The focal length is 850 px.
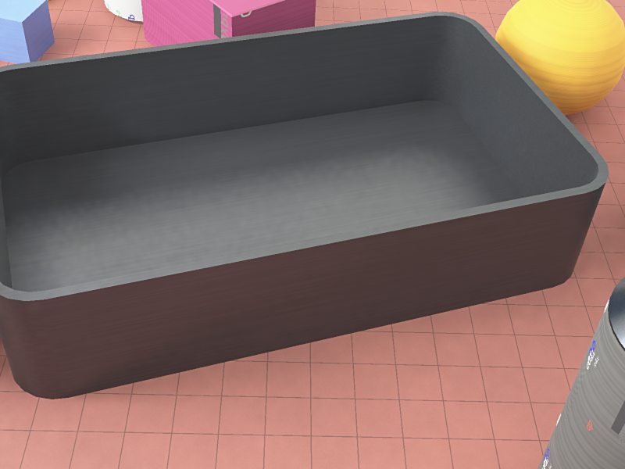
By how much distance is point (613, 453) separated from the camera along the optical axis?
0.268 meters

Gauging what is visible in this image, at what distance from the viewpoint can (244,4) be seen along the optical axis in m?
0.505

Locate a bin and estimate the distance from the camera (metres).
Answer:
[270,178], 0.495 metres

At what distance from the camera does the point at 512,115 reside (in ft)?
1.604

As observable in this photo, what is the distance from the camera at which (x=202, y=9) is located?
519 millimetres

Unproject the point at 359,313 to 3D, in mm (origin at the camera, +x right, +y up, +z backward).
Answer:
(23, -38, -408)

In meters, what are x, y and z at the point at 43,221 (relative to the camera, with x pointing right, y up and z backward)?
(-0.145, 0.007, -0.459)

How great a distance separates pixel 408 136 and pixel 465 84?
49mm

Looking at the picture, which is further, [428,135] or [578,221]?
[428,135]

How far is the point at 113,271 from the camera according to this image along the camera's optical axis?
0.435 m

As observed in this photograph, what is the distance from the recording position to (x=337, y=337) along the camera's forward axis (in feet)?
1.359

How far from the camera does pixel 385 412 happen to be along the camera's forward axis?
0.384 m

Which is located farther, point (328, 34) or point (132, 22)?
point (132, 22)

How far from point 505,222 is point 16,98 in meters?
0.270

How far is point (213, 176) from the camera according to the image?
494 mm

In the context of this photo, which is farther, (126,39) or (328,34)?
(126,39)

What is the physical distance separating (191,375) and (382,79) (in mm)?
241

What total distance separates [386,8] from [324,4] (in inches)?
1.87
